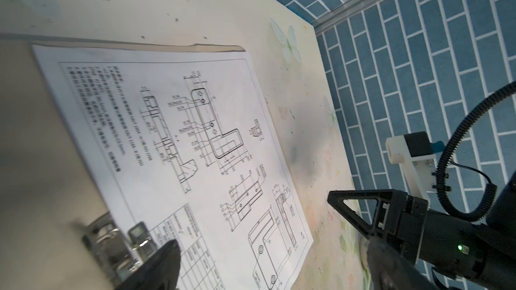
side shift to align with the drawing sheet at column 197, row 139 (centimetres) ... left 7.2
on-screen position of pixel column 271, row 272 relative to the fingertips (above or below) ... below
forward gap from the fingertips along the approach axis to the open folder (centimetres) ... 3.3
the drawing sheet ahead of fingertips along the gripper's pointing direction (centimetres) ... 10.7
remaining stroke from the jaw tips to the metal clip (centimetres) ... 2.4
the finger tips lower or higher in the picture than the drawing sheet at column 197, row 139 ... lower
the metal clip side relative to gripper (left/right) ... left
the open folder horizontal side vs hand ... left
